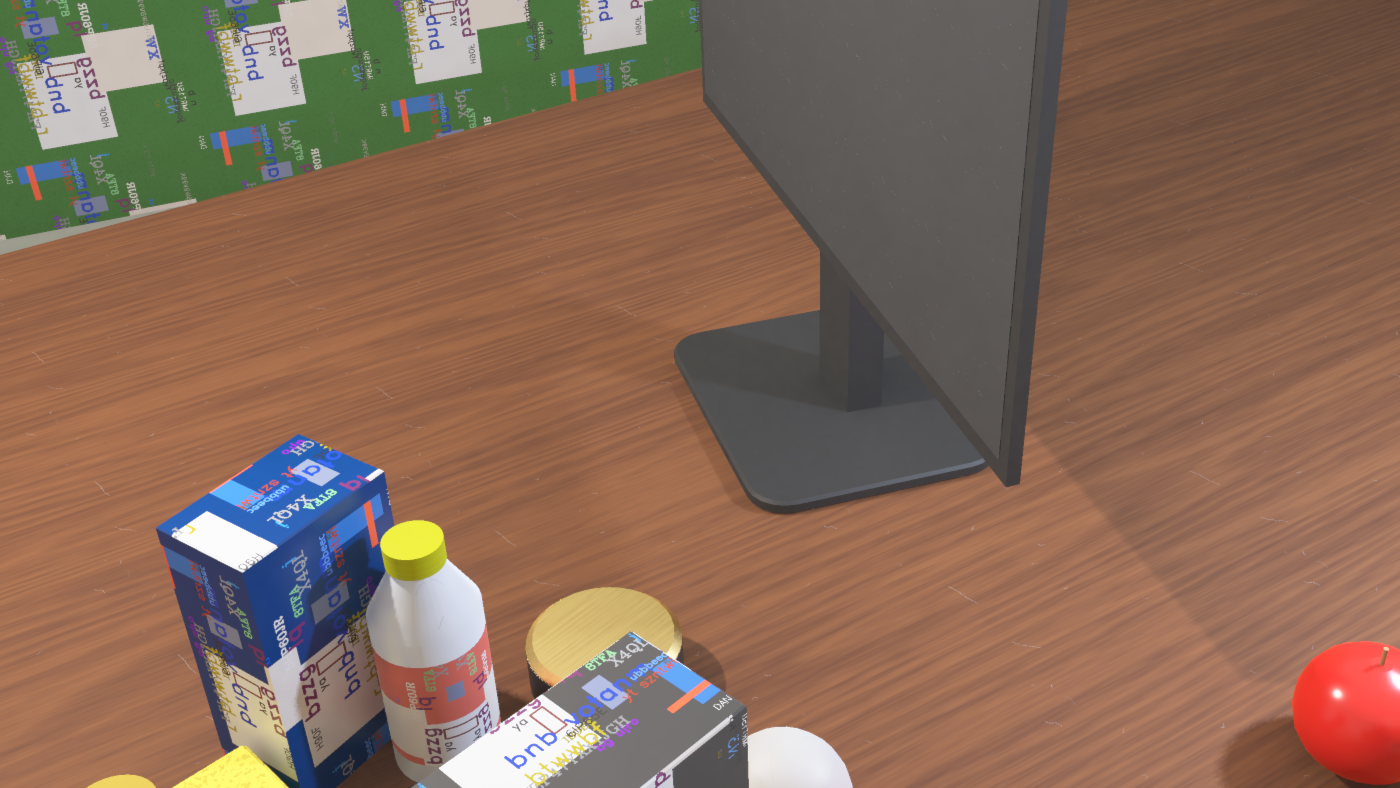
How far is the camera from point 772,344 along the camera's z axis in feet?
3.635

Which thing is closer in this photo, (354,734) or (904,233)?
(354,734)

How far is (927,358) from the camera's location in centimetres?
84.2

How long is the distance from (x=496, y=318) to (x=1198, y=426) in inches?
20.59

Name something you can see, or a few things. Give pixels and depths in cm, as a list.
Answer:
- bottle (430, 651): 72.9 cm

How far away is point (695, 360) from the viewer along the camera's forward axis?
1094mm

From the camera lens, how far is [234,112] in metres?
2.857

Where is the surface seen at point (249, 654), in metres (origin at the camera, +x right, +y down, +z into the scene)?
(-0.213, 0.123, 0.716)

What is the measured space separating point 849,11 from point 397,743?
1.540ft

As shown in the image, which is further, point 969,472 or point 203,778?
point 969,472

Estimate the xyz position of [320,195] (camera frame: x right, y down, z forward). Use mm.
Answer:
(-343, -179, 1369)

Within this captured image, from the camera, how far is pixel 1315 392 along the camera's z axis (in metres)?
1.048

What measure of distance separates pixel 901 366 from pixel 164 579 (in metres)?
0.512

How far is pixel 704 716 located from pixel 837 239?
47.8 centimetres

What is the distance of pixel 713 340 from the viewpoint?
3.660ft

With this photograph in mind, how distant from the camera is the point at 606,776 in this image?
20.08 inches

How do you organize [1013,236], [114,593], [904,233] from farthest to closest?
[114,593] → [904,233] → [1013,236]

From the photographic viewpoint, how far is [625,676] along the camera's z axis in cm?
54.9
